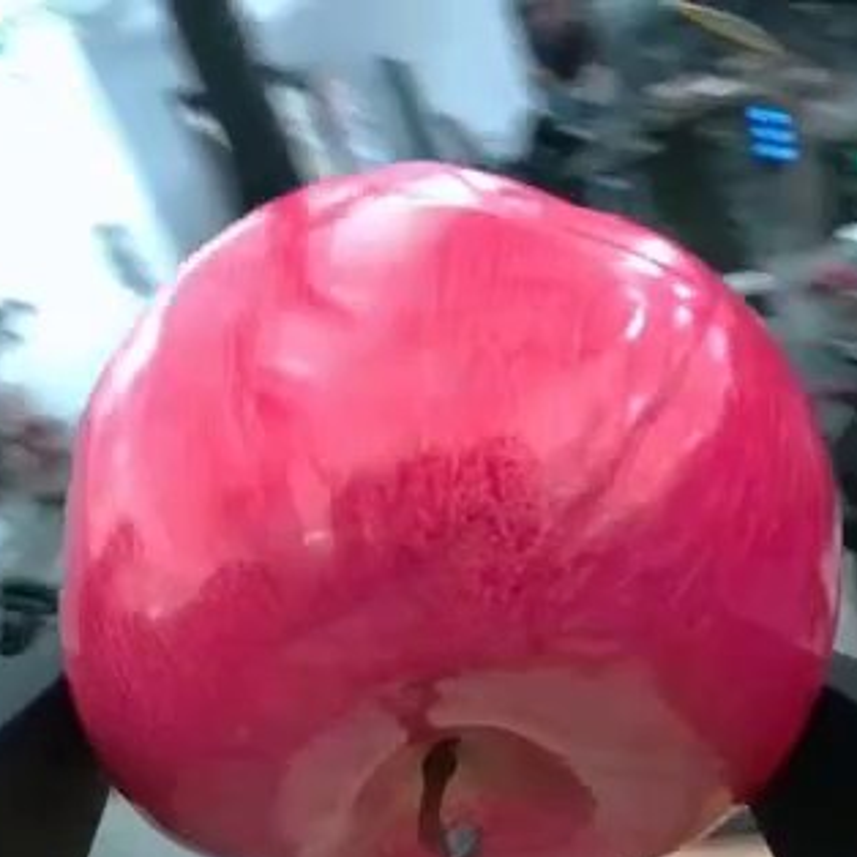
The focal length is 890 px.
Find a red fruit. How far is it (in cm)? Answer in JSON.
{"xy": [451, 522], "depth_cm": 6.9}
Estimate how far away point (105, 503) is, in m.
0.077
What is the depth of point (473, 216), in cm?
7.6
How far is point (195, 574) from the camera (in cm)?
7.2
